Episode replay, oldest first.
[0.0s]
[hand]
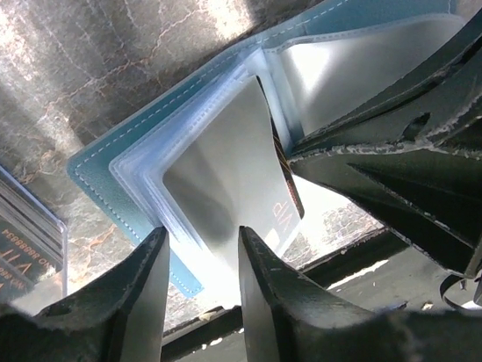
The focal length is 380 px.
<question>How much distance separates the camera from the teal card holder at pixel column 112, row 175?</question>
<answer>Approximately 0.137 m</answer>
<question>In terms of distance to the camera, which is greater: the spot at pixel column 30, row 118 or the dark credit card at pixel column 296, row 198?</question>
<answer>The dark credit card at pixel column 296, row 198</answer>
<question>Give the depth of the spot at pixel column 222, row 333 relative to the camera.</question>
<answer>Approximately 0.259 m</answer>
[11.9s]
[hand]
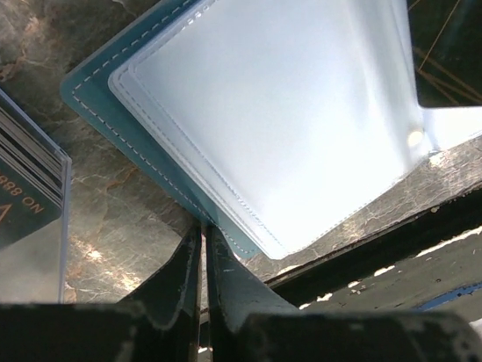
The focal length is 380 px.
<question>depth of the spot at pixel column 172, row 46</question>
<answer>Approximately 0.097 m</answer>
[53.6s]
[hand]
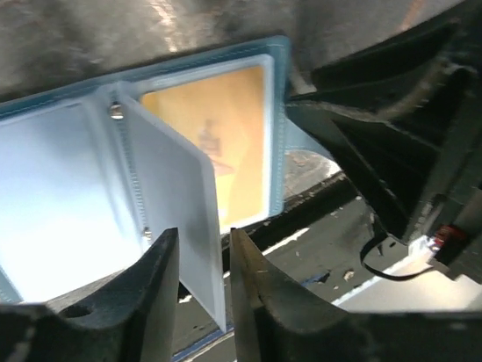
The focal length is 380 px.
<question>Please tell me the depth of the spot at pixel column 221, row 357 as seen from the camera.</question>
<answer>Approximately 0.311 m</answer>
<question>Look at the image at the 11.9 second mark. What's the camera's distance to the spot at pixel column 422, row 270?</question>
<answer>Approximately 0.214 m</answer>
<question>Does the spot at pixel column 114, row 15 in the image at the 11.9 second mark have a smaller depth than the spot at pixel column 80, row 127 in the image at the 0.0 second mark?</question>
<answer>Yes</answer>
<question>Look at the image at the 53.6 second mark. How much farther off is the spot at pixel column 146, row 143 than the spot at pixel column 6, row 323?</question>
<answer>Approximately 0.113 m</answer>
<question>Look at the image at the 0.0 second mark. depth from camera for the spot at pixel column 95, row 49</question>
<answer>Approximately 0.126 m</answer>
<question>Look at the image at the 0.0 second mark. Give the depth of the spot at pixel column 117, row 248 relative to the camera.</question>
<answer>Approximately 0.182 m</answer>
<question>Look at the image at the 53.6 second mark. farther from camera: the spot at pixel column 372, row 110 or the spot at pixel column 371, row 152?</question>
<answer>The spot at pixel column 371, row 152</answer>
